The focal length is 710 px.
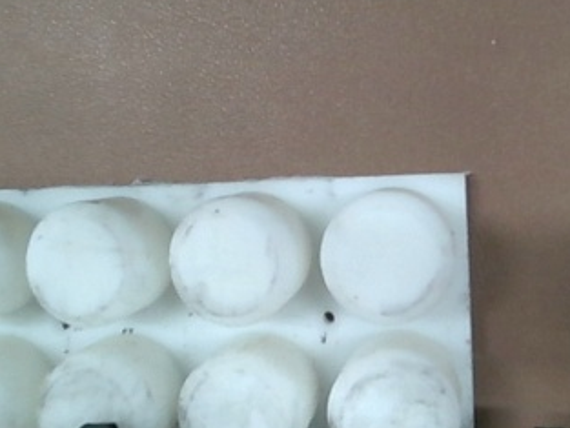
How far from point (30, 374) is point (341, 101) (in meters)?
0.10

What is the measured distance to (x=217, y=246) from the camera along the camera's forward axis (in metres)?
0.14

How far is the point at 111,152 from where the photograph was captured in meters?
0.17

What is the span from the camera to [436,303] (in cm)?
14.3

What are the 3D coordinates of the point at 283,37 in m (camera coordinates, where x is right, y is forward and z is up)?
(0.000, 0.161, 0.040)

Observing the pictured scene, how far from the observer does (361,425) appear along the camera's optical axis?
0.14 m

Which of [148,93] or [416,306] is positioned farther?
[148,93]

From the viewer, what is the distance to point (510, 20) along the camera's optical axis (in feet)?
0.49

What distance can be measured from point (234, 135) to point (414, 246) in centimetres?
5.3

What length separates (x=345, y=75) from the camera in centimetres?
15.9

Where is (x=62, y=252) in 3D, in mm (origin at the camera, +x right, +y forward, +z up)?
(-45, 154, -8)

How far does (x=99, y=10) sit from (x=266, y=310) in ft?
0.27

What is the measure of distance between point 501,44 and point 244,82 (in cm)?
5.9

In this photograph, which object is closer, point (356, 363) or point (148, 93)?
point (356, 363)

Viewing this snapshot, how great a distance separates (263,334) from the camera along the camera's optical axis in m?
0.16

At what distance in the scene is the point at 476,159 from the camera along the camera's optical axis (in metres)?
0.15

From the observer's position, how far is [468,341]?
15.3cm

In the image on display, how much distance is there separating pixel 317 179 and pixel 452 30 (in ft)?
0.15

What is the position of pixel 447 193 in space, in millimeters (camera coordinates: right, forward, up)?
(36, 153, 4)

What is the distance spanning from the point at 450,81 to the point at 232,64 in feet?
0.17

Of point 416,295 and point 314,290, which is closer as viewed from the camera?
point 416,295
